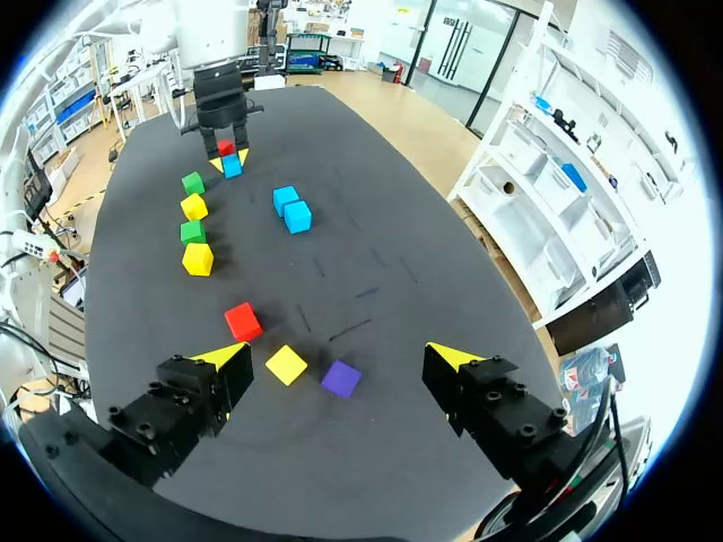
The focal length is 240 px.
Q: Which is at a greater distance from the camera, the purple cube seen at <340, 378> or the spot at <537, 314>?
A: Farther: the spot at <537, 314>
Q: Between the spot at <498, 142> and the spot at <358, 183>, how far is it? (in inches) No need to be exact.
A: They're about 121 in apart.
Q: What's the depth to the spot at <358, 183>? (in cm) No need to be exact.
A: 41 cm from the camera.
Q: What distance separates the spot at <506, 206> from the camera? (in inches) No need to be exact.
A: 57 in or so.
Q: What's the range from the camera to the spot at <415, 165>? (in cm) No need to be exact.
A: Roughly 177 cm from the viewpoint.
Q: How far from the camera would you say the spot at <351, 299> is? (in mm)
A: Looks like 295 mm.
